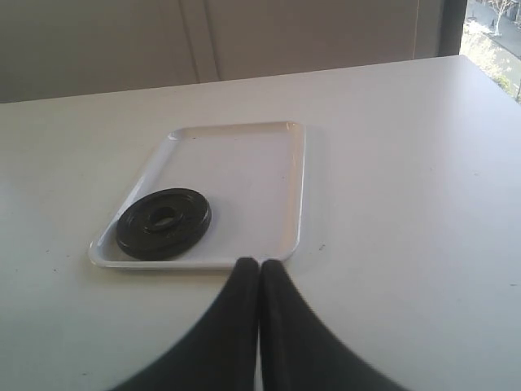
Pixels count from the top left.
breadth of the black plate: 9.4 cm
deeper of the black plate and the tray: The tray
